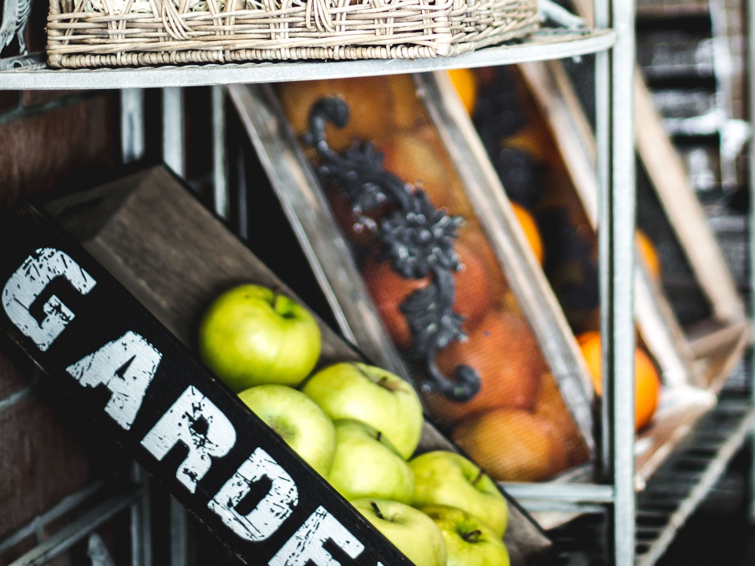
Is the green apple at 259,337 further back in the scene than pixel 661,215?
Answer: no
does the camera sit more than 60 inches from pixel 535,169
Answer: yes
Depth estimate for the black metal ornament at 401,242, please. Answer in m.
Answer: 1.712
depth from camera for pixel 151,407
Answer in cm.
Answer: 148.3
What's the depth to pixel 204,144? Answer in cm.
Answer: 184.1
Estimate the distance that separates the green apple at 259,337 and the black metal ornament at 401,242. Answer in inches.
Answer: 6.9
